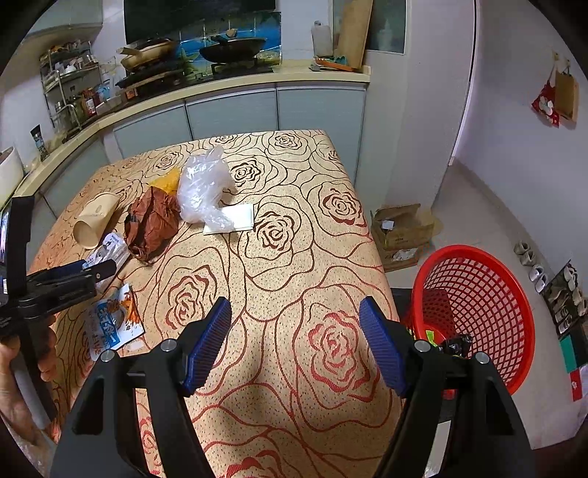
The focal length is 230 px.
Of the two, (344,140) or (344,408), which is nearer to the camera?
(344,408)

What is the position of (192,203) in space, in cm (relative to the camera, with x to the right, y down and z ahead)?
(-11.7, -4.7, 24.0)

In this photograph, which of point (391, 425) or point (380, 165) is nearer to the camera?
point (391, 425)

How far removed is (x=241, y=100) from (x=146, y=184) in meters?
0.585

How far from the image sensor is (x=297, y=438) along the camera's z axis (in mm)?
120

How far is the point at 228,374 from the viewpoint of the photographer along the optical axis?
0.155 meters

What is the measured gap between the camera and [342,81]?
2.370ft

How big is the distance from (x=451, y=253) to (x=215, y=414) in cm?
30.8

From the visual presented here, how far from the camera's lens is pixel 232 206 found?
11.20 inches

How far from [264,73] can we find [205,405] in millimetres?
948

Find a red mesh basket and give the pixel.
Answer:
[489,294]

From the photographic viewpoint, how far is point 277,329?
18.1cm

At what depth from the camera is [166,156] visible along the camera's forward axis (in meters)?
0.425

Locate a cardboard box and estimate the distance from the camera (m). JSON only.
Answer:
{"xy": [401, 228], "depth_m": 0.859}

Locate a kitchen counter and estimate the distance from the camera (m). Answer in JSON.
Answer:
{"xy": [239, 83], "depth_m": 0.672}

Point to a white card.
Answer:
[235, 219]

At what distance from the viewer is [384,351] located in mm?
76

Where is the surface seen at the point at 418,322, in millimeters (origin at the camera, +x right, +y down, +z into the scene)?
(116, 73, 179)

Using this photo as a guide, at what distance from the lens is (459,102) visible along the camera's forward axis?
553 millimetres

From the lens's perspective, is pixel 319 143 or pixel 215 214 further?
pixel 319 143

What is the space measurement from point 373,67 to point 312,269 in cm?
88.5

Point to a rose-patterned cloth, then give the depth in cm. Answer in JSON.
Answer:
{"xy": [294, 239], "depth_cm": 24.8}
